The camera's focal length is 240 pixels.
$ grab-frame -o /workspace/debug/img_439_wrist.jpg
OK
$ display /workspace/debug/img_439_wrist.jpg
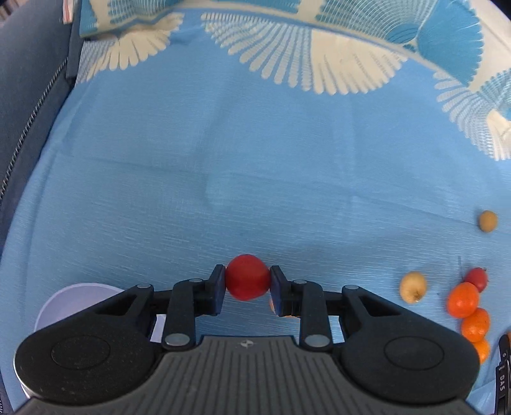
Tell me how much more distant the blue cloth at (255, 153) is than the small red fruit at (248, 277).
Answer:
6.1 cm
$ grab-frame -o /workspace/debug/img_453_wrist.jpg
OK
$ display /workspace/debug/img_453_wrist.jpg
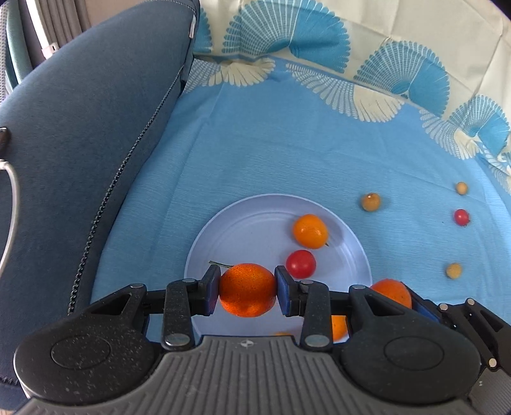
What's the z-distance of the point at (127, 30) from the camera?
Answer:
23.4 cm
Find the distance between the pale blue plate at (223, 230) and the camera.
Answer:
24.5 cm
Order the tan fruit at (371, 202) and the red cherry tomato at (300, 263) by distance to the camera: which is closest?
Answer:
the red cherry tomato
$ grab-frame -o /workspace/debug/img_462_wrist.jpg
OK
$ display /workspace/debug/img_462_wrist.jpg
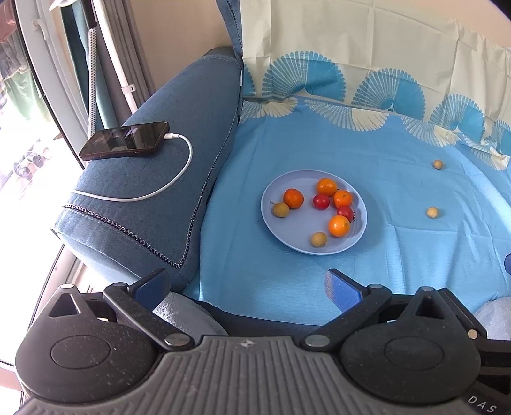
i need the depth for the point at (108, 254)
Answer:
23.7 cm
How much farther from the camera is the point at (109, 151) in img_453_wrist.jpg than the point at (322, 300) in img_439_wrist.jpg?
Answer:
13.8 cm
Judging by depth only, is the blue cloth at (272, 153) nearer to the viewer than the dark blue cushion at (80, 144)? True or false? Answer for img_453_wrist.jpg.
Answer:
false
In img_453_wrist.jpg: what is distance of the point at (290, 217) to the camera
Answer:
26.4 cm
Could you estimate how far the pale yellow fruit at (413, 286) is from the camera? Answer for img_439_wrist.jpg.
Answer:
15.4 cm
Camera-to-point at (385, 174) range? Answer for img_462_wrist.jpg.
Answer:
48.0 cm
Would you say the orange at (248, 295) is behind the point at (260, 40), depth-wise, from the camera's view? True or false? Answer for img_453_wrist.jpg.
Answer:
false
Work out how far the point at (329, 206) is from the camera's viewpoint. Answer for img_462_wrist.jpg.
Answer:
42.6 cm
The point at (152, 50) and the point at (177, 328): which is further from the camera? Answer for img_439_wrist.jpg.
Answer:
the point at (152, 50)
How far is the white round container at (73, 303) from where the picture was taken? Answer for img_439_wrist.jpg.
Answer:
14.9 cm
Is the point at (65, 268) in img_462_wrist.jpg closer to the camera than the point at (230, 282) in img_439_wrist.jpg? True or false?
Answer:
false
